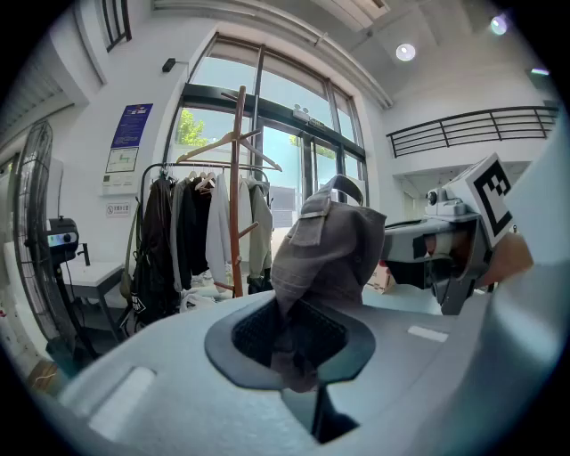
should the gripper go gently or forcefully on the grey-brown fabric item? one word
gently
Estimate how far from the lens the point at x=285, y=156 is. (in feet) Digits only.
5.2
From where this photo was taken, how far away is the point at x=310, y=177, in feet? Digits only.
5.8
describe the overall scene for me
It's a bright indoor space with white walls, tall windows and a railing on an upper level. Garments hang on a rail near the windows, with a wooden stand in front of them. A grey-brown fabric item is up close by the gripper, and another device with a black-and-white marker is on the right.
Report the depth value at the point at pixel x=325, y=255. (in feet) Digits only.
0.3
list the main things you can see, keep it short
clothes on a rail, wooden stand, hanger, tall windows, gripper, grey-brown fabric item
Looking at this photo, is the coat rack at pixel x=236, y=191 or the point at x=279, y=215 farther from where the picture was taken?
point at x=279, y=215
